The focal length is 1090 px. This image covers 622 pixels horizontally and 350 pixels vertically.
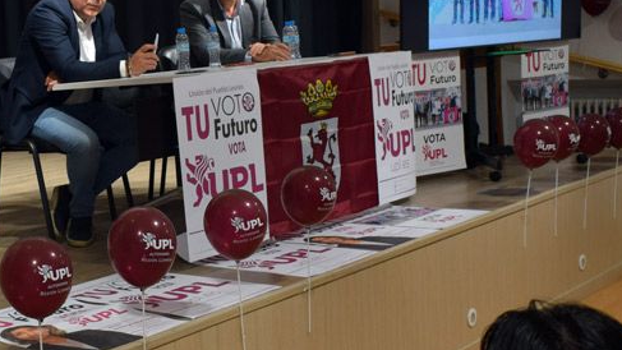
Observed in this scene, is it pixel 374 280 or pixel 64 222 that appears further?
pixel 64 222

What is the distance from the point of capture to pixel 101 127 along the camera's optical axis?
170 inches

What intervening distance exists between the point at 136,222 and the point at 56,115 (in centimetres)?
175

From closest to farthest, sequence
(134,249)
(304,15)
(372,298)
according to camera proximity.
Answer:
(134,249) < (372,298) < (304,15)

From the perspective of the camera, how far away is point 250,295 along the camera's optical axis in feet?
9.74

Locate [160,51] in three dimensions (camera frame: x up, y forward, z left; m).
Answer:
(0.61, 5.35, 0.75)

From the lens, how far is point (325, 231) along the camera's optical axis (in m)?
3.91

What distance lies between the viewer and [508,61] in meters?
7.85

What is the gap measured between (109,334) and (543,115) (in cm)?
338

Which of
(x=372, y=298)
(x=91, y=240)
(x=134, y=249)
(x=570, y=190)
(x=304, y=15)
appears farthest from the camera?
(x=304, y=15)

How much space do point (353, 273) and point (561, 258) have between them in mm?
1709

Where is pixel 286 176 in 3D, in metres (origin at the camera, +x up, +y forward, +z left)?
(-0.01, 3.38, 0.08)

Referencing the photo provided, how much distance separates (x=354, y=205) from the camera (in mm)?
4139

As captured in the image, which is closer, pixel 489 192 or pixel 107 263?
pixel 107 263

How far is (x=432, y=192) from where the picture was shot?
16.0 ft

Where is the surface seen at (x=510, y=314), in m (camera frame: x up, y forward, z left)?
(-0.15, 1.22, -0.21)

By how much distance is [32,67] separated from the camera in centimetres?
420

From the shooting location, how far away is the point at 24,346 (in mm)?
2577

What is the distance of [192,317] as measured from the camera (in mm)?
2756

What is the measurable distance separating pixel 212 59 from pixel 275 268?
3.63 feet

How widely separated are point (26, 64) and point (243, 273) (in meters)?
1.51

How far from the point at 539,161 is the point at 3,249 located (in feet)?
6.95
